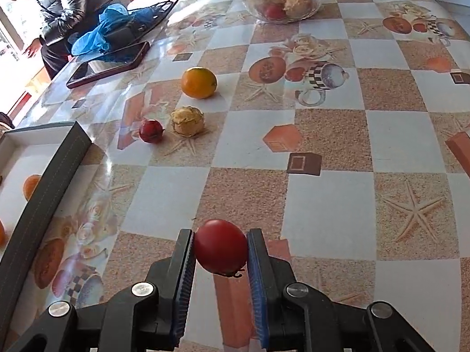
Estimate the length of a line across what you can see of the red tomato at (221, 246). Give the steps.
Real size ~ 2.4 cm
Endpoints: (221, 219), (221, 275)
Size in pixels = 275 - 219 = 56 px
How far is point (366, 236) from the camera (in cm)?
15.4
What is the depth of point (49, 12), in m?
1.121
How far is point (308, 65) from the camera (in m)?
0.270
